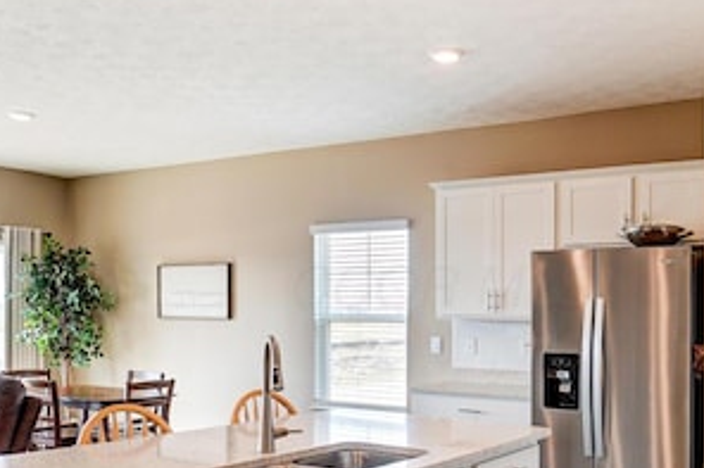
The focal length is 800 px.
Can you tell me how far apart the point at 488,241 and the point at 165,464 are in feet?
10.1

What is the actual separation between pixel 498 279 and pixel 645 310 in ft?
3.97

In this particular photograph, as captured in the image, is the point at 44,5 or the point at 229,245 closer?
the point at 44,5

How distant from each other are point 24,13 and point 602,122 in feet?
10.9

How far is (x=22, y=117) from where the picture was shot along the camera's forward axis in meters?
5.65

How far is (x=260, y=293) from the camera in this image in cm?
674

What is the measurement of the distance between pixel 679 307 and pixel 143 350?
5.15 metres

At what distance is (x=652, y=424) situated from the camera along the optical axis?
3954mm

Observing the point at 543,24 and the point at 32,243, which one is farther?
the point at 32,243

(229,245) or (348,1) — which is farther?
(229,245)

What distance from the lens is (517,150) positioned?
542cm

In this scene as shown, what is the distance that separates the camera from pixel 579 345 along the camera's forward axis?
4.29m

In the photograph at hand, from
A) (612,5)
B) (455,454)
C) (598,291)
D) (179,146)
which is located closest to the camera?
(455,454)

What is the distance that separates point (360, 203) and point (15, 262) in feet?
11.1

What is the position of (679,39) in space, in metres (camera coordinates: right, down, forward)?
(1.55, -0.92, 3.69)

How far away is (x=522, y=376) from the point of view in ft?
17.1

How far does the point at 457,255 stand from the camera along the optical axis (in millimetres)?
5282

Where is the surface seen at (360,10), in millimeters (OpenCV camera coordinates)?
(49, -955, 3515)

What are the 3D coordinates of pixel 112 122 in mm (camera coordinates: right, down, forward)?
(-1608, -751, 5745)

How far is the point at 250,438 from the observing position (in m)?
2.97

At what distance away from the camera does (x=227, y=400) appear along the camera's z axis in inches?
273

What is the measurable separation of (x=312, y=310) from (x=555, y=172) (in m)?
2.28

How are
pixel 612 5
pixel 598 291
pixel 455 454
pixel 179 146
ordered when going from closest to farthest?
pixel 455 454, pixel 612 5, pixel 598 291, pixel 179 146
